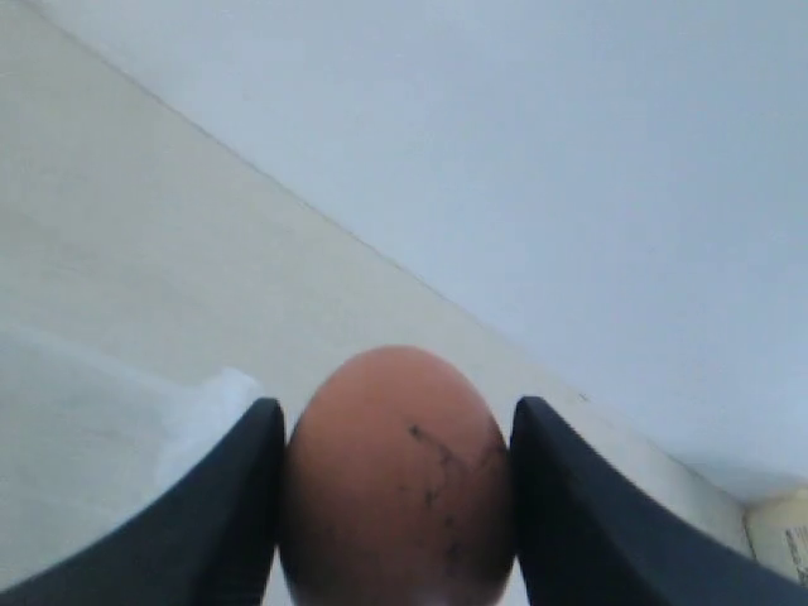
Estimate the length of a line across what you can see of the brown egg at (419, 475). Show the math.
Real size ≈ 3.8 cm
Endpoints: (283, 475), (510, 475)
Apparent size = 510 - 283 = 227 px
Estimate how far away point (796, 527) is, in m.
0.93
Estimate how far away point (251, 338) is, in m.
0.43
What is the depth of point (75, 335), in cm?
33.3
